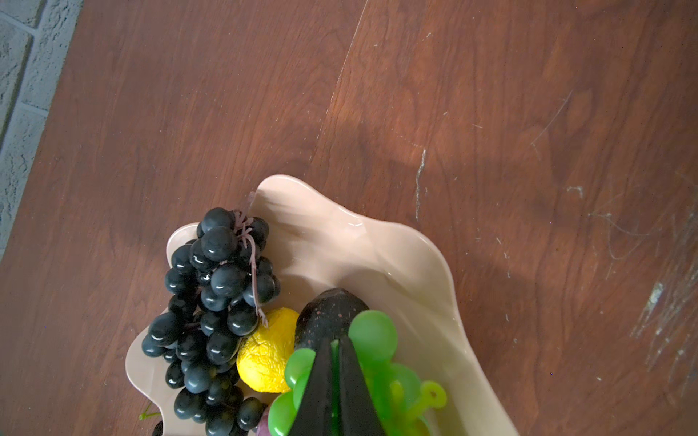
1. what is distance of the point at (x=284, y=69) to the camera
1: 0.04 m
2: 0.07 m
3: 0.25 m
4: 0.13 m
3
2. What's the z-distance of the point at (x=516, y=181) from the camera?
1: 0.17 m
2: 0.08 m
1
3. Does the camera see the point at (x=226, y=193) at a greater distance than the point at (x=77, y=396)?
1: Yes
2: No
2
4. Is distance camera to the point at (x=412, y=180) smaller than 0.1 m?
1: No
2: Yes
1
